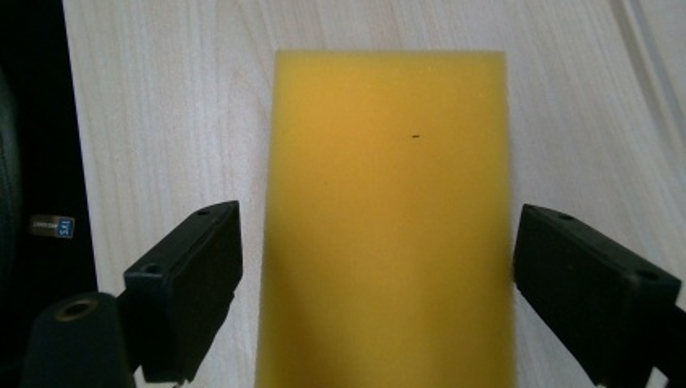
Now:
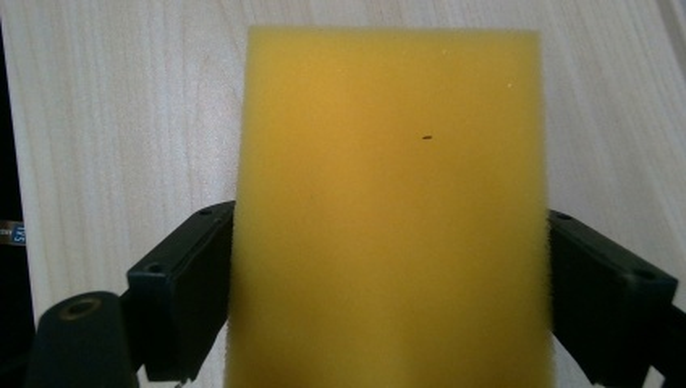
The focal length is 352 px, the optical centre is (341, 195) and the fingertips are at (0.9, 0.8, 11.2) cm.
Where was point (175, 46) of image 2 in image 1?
[210, 63]
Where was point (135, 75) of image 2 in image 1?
[177, 87]
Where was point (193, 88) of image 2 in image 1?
[225, 97]
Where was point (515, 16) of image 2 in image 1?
[495, 34]
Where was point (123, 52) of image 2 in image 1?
[168, 68]
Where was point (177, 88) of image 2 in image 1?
[212, 97]
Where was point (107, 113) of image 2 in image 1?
[155, 119]
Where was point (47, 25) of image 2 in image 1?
[106, 47]
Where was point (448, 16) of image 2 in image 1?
[439, 35]
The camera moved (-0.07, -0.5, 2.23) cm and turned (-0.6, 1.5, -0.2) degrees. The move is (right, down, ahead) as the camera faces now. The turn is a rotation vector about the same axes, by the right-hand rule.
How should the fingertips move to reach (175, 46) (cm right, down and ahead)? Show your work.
Same point in image 1: (210, 63)
Lens distortion: small
With the camera's turn undone = (210, 63) rotated by (0.6, -1.5, 0.2) degrees = (199, 57)
Shift in x = 199 - 175 = 24 px
Pixels from centre = 199 - 341 = -142 px
Depth = (focal length × move right - pixels from centre × move ahead) / shift = (352 × (-0.07) - (-142) × 2.23) / 24 = (-24.64 - (-316.66)) / 24 = 292.02 / 24 = 12.2 cm
Right of the camera = (x - centre x) × depth / focal length = (175 - 341) × 12.2 / 352 = -5.8 cm
Down from the camera = (y - centre y) × depth / focal length = (46 - 195) × 12.2 / 352 = -5.2 cm
From the fingertips = (right, down, depth) - fingertips = (-5.8, -5.2, 12.2) - (0.9, 0.8, 11.2) = (-6.7, -6.0, 1.0) cm
Between the fingers? no
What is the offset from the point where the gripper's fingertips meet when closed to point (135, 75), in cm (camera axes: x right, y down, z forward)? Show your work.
Same point in image 1: (177, 87)
Lens distortion: small
With the camera's turn undone = (177, 87) rotated by (0.6, -1.5, 0.2) degrees = (165, 81)
Shift in x = 165 - 135 = 30 px
Pixels from centre = 165 - 341 = -176 px
Depth = (focal length × move right - pixels from centre × move ahead) / shift = (352 × (-0.07) - (-176) × 2.23) / 30 = (-24.64 - (-392.48)) / 30 = 367.84 / 30 = 12.3 cm
Right of the camera = (x - centre x) × depth / focal length = (135 - 341) × 12.3 / 352 = -7.2 cm
Down from the camera = (y - centre y) × depth / focal length = (75 - 195) × 12.3 / 352 = -4.2 cm
From the fingertips = (right, down, depth) - fingertips = (-7.2, -4.2, 12.3) - (0.9, 0.8, 11.2) = (-8.1, -5.0, 1.1) cm
Between the fingers? no
